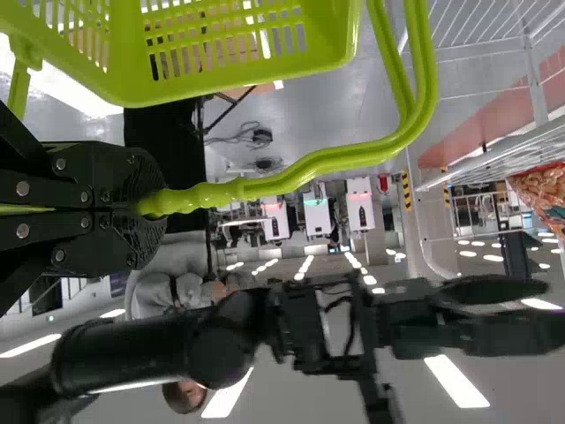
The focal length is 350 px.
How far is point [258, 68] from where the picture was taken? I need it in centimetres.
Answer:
Close to 35.3 centimetres.
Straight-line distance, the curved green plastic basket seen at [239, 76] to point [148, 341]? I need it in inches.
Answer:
Roughly 11.4 inches.
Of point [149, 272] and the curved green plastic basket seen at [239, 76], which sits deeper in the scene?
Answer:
I think point [149, 272].
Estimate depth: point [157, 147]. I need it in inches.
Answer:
Its depth is about 63.3 inches.
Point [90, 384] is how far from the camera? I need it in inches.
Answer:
It's 14.2 inches away.
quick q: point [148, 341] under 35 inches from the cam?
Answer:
yes
